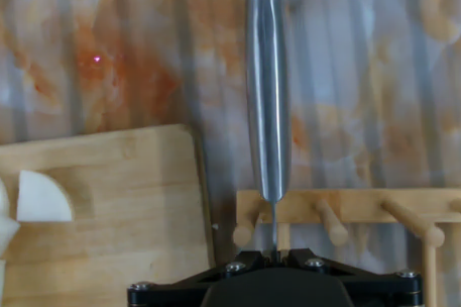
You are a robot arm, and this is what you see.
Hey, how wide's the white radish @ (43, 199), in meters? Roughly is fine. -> That'd be about 0.03 meters.
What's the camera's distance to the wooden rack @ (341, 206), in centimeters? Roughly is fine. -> It's about 30 centimeters away.
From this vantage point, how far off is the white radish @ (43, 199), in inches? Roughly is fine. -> The depth is 11 inches.
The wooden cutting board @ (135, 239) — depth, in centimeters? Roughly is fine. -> Roughly 30 centimeters.
